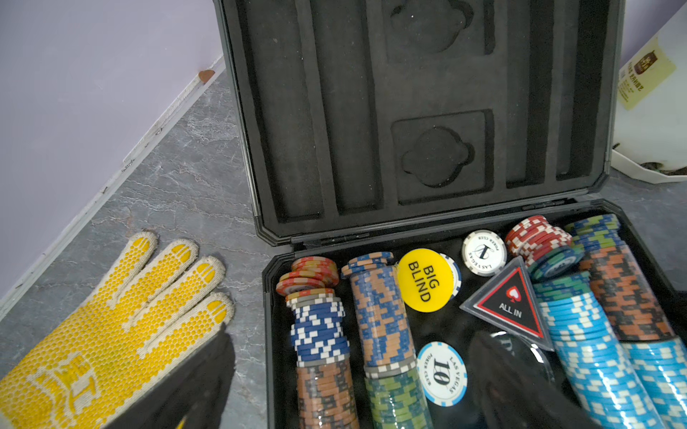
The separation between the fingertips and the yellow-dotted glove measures 8.7 inches.
